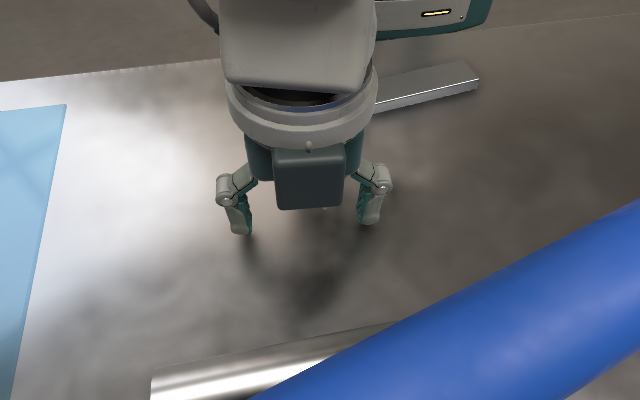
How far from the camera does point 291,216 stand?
0.31 metres

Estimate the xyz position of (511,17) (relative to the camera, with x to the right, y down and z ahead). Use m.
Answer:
(0.847, -0.807, 2.000)

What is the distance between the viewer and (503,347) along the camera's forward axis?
17.2cm

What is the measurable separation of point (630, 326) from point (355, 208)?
17.4cm

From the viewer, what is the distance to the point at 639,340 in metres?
0.19

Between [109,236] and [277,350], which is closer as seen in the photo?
[277,350]

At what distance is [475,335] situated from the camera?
6.89 inches

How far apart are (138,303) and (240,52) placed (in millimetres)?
177

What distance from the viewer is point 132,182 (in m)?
0.33

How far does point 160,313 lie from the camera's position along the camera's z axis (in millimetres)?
271

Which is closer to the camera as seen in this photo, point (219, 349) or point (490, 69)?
point (219, 349)

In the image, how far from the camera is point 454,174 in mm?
339

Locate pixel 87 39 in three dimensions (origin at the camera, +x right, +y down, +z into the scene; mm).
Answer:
(-956, -660, 1861)

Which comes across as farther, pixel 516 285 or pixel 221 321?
pixel 221 321

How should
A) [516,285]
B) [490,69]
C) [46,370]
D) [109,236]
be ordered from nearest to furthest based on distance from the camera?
[516,285], [46,370], [109,236], [490,69]

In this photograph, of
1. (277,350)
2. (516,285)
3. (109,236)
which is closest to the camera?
(516,285)

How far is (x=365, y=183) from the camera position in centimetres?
26.2

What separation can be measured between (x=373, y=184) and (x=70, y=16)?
217.1 centimetres

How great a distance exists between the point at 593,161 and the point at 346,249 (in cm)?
20.9

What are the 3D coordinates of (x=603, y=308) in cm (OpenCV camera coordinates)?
(11.5, 4.4, 18.4)

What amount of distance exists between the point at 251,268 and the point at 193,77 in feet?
0.66

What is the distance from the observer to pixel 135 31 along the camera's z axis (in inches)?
74.75

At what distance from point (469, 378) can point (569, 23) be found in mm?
430
